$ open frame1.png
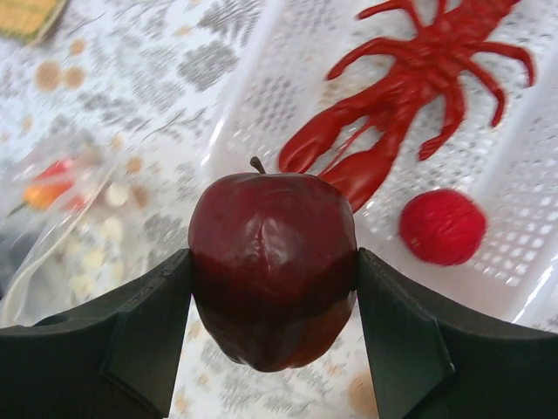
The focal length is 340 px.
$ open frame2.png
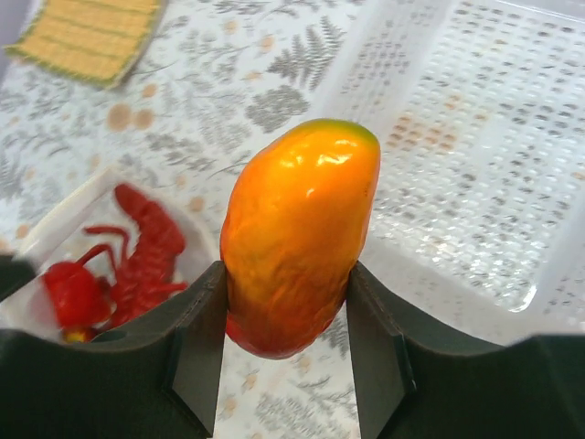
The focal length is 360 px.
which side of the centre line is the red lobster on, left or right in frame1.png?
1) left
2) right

2

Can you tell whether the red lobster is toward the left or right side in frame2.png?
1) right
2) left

2

